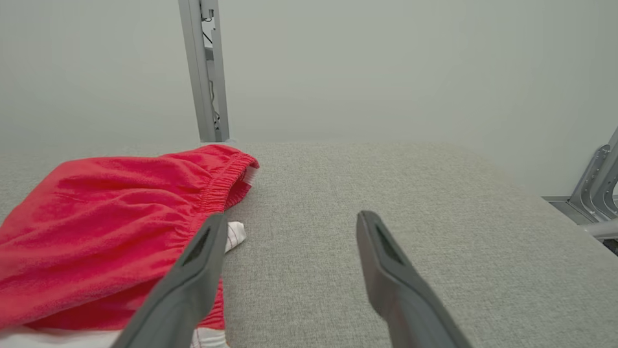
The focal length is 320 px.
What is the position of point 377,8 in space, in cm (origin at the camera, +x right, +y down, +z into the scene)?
(12.7, -30.9, 59.9)

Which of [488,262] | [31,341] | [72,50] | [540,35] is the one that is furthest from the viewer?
[540,35]

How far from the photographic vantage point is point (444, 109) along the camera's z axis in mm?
731

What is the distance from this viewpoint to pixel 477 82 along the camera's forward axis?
2.318 ft

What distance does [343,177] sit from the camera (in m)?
0.341

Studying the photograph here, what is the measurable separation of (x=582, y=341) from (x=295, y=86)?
57.4 cm

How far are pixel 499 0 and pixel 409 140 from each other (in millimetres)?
316

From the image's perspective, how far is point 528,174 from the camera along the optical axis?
2.836 feet

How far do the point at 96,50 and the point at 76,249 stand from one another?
0.556 meters

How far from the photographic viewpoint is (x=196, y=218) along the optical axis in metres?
0.201

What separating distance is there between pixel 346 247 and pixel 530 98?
28.19 inches

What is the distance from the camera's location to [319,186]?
1.056ft

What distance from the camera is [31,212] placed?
171 millimetres

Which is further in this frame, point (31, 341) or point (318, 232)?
point (318, 232)

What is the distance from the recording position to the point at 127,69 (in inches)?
23.04

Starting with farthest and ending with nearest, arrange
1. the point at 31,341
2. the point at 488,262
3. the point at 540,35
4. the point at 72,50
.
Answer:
1. the point at 540,35
2. the point at 72,50
3. the point at 488,262
4. the point at 31,341

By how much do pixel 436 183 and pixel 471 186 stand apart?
37mm

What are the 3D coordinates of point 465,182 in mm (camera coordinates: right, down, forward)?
(167, 9, 357)

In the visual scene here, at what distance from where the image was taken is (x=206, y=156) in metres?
0.261

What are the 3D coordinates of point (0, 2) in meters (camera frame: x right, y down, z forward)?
(-0.535, -0.298, 0.492)

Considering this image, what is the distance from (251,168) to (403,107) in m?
0.526

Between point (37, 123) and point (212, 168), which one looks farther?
point (37, 123)

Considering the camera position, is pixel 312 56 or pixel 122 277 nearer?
pixel 122 277
